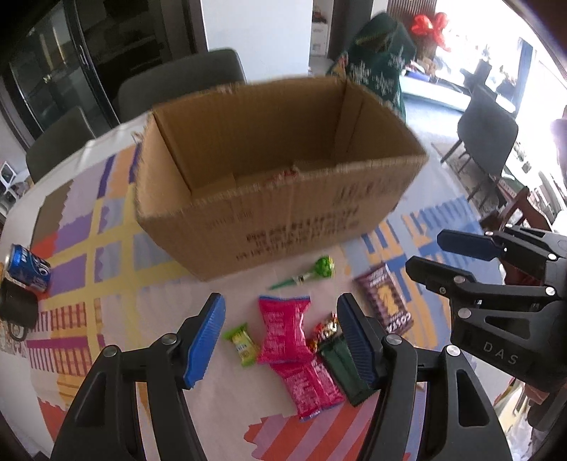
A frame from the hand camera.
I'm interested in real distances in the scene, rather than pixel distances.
Input: Tell me how far it is between pixel (156, 333) and pixel (291, 308). No need to be exact.
Output: Approximately 169 millimeters
Input: Give me the range from the camera to pixel (156, 333). No need to be exact.
Output: Approximately 219 millimeters
Input: Pixel (146, 158): more than 300 millimeters from the lens or not?
Output: No
Input: what depth is pixel (163, 378) at
No need to be exact.
Output: Approximately 53 millimeters
Input: Pixel (365, 345) — depth? No need to be exact.
Output: Approximately 73 millimeters
Input: Can you tell how far pixel (195, 257) is from the camera? No need to be exact.
Output: Approximately 178 millimeters
Input: How far away does pixel (291, 308) sit from the point where this was shot? No need to be exact.
Output: Approximately 222 millimeters
